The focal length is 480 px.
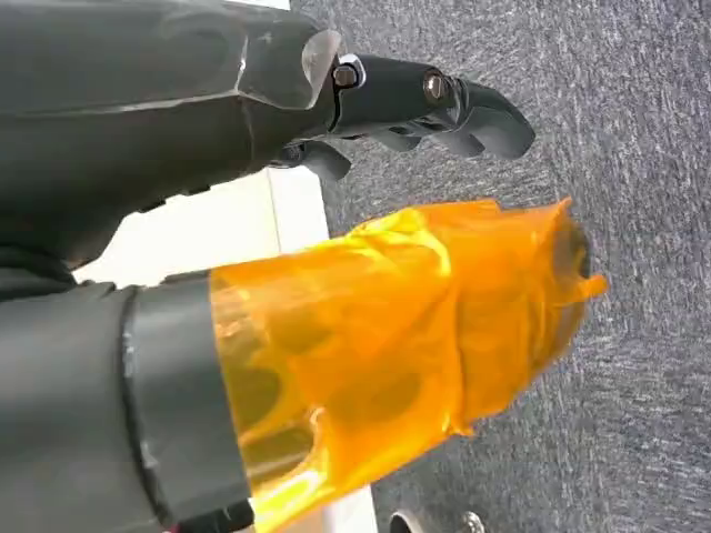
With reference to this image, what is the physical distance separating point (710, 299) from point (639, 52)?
0.911 feet

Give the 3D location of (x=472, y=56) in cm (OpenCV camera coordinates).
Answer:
(16.8, -30.2, 66.7)

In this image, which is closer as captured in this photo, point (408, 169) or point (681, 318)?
point (681, 318)

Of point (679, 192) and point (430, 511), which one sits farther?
point (430, 511)

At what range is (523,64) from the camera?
604 mm

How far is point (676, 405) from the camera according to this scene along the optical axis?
49.8 cm

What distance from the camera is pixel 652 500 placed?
1.741ft

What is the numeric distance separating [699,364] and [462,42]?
52.5cm

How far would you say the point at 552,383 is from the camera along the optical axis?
626 millimetres

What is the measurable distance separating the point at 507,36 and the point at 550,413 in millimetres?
520

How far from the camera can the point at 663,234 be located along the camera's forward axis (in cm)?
48.8

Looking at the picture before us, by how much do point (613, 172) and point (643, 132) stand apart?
5.3cm

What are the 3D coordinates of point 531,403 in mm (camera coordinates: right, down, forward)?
(254, 198, 660)

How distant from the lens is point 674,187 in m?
0.47

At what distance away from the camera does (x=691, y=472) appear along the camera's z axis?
1.612 ft

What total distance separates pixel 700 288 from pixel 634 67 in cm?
25.2

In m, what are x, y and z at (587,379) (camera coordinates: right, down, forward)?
(0.298, 0.146, 0.583)

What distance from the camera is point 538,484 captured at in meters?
0.67

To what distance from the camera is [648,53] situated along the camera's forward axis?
1.579 feet

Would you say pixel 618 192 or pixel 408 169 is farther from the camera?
pixel 408 169

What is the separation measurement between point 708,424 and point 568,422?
0.17 metres
